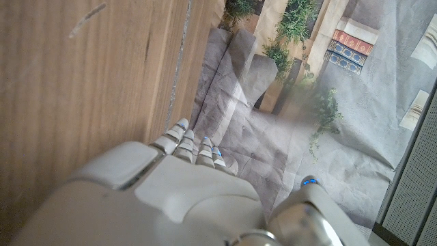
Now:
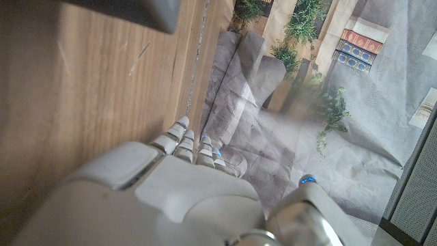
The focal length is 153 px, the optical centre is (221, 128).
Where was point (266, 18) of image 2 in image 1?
[258, 16]
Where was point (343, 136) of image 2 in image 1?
[336, 138]
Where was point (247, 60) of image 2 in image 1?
[238, 58]
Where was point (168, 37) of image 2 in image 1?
[137, 9]
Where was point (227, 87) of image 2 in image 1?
[217, 85]
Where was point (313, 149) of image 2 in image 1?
[305, 152]
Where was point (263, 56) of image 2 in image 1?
[255, 54]
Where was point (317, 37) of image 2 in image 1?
[309, 37]
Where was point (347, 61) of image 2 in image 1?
[339, 61]
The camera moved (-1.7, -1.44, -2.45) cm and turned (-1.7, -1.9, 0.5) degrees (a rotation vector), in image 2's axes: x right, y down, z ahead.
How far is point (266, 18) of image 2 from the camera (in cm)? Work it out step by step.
Match in image 1: (258, 16)
Lens distortion: small, but non-square pixels can throw off triangulation
Estimated depth ≈ 50.5 cm
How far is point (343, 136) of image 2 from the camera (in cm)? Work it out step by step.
Match in image 1: (336, 138)
Lens distortion: small
Without the rotation = (336, 138) rotated by (1.7, 1.9, -0.5) degrees = (344, 133)
Disparity in y = 133 − 136 = -3 px, too small to triangulate
Estimated depth ≈ 59.0 cm
